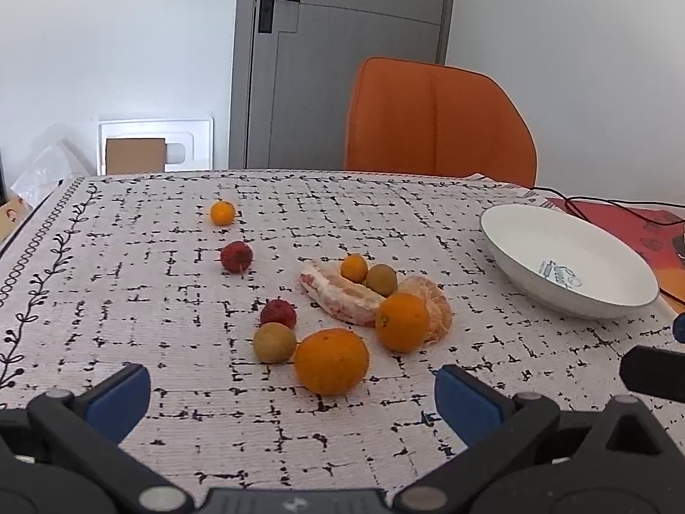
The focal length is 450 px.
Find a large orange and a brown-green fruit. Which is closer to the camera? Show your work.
Large orange: pixel (330, 361), depth ≈ 24.8 cm
Brown-green fruit: pixel (273, 342), depth ≈ 27.4 cm
Depths: 24.8 < 27.4
Closer to the camera: large orange
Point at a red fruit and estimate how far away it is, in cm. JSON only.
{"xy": [276, 310], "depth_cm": 30.1}
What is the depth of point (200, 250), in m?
0.39
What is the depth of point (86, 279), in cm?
33.6
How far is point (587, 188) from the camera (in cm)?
103.2
